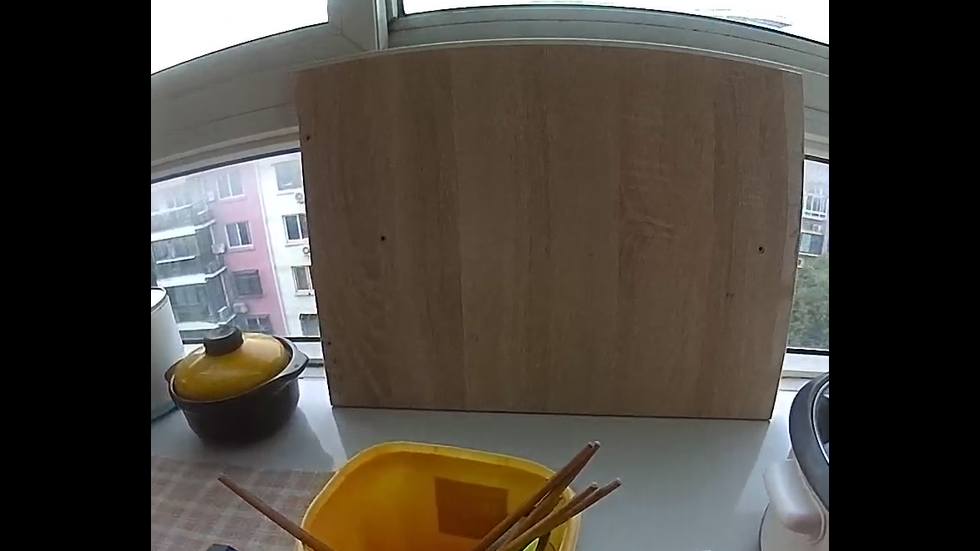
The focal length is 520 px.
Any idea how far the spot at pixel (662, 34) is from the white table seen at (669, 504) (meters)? 0.52 m
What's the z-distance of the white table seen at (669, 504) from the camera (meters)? 0.44 m
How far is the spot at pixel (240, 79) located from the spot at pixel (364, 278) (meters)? 0.31 m
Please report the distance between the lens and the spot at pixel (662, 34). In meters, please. 0.55 m
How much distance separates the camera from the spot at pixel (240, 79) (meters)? 0.56 m
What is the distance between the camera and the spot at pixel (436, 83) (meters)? 0.52 m
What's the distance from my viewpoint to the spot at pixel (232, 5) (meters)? 0.57 m
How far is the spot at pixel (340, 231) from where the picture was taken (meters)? 0.56 m
